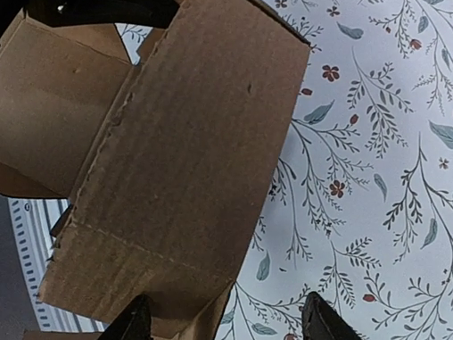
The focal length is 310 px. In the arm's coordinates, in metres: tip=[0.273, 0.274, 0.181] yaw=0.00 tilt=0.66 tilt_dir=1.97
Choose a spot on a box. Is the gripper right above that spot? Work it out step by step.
Box: at (160, 149)
Where the gripper would land: (228, 306)
Offset right in the picture ≈ -0.013 m
Offset up in the picture ≈ 0.053 m
Picture right, in the arm's axes = (cos(yaw), sin(yaw)) = (cos(0.00), sin(0.00)) = (1.000, 0.000)
Picture up, in the arm's axes = (-sin(yaw), cos(yaw)) = (0.000, 1.000)
Move = offset right × picture right + offset up × picture up = -0.013 × (1.000, 0.000) + 0.053 × (0.000, 1.000) = (-0.013, 0.053) m
New position = tip + move = (0.273, 0.274) + (-0.013, 0.053) = (0.260, 0.327) m
Distance to move = √((-0.013)² + 0.053²) = 0.055 m
Lined up (within 0.02 m)? 0.055 ≥ 0.02, so no
